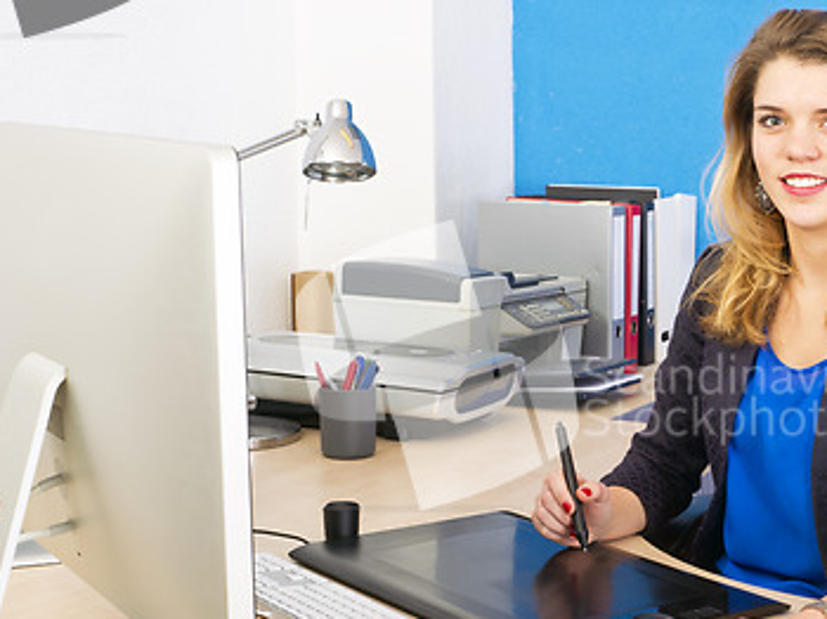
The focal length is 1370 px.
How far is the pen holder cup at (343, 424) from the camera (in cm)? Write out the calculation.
Endpoints: (346, 390), (346, 460)
Physical size ≈ 10.5 cm
Apparent size = 460 − 390 = 70 px
Depth = focal length × physical size / apparent size = 1370 × 10.5 / 70 = 205.5 cm
